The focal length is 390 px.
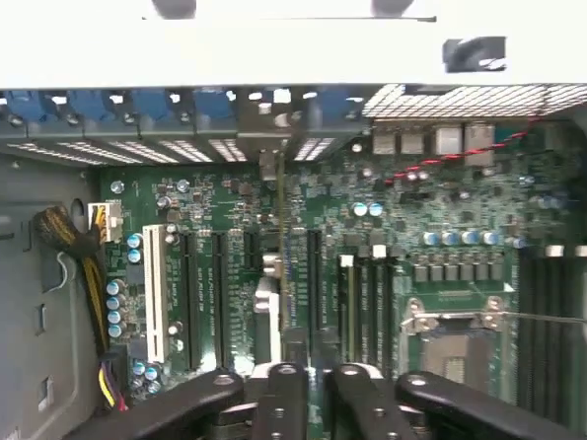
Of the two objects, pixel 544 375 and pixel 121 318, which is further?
pixel 544 375

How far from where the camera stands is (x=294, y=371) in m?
0.110

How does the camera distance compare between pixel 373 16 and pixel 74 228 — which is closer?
pixel 74 228

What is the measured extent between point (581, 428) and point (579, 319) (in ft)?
0.253

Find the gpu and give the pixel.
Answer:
[283,276]

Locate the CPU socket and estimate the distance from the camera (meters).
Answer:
[459, 326], 0.262 meters

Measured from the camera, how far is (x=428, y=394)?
0.095 m

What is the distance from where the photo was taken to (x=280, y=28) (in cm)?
10.2

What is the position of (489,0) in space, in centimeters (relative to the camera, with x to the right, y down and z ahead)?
(14.0, -15.7, 27.6)

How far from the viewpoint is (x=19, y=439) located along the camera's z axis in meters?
0.172

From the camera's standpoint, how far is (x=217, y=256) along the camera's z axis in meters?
0.250

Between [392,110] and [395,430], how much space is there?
162 mm

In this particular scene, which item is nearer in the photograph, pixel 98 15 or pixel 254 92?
pixel 254 92

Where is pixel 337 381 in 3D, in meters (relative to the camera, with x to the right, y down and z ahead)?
(0.012, 0.044, 0.104)

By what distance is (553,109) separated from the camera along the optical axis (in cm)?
20.5

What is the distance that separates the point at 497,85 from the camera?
4.30 inches

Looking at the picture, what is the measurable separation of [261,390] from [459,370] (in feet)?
0.700

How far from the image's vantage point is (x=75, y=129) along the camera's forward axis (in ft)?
0.458

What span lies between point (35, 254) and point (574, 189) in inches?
13.02
